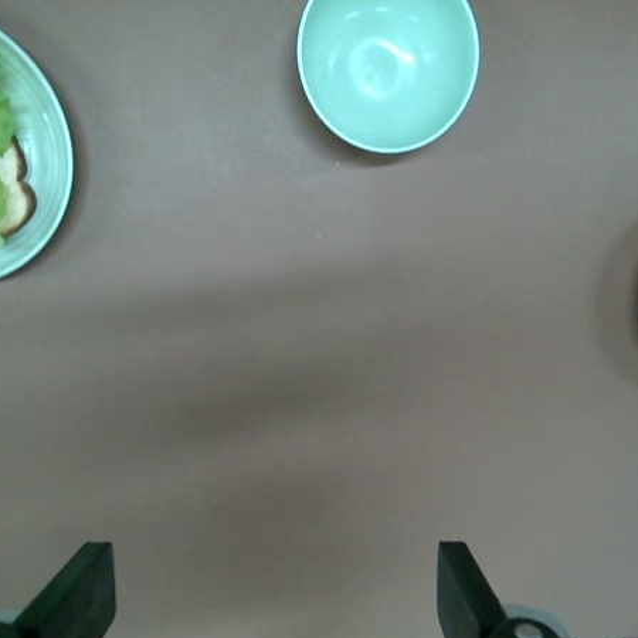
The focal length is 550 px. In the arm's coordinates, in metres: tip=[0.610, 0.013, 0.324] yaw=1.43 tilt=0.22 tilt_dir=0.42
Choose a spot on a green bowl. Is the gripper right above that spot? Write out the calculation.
Green bowl: at (387, 67)
Spot straight below the gripper: (254, 315)
Offset right in the image ~ 0.116 m
Offset up in the image ~ 0.198 m
Image right, in the arm's axes = (cos(yaw), sin(yaw)) = (cos(1.43), sin(1.43)) = (0.140, 0.990)
Image up, in the arm's axes = (-sin(yaw), cos(yaw)) = (-0.990, 0.140)
Move = offset right * image right + offset up * image up = 0.116 * (0.140, 0.990) + 0.198 * (-0.990, 0.140) = (-0.180, 0.143) m
Target = tip + move = (0.610, 0.013) + (-0.180, 0.143) = (0.430, 0.156) m
Length of the move = sqrt((-0.180)**2 + 0.143**2) = 0.230 m
Lined up (within 0.02 m)? 0.230 >= 0.02, so no
